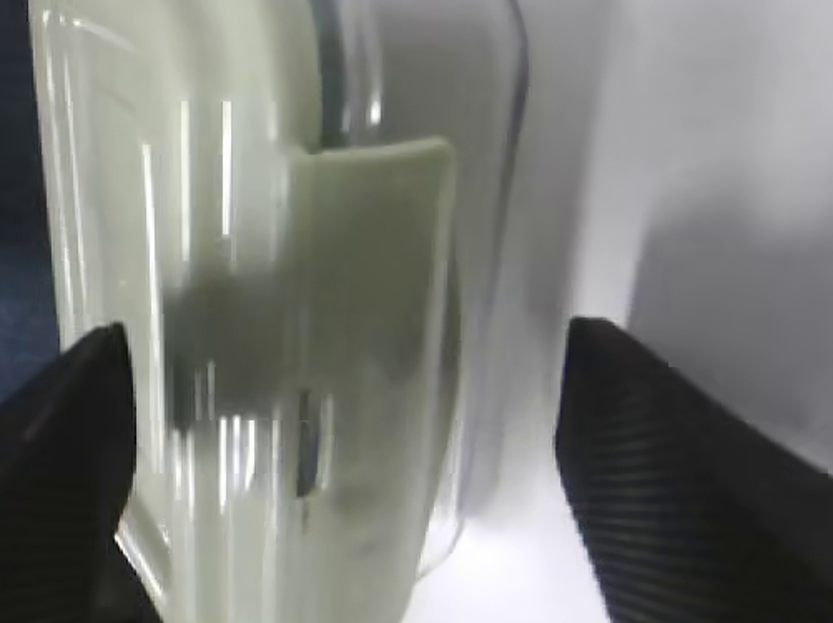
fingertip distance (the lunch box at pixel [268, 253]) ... 0.03 m
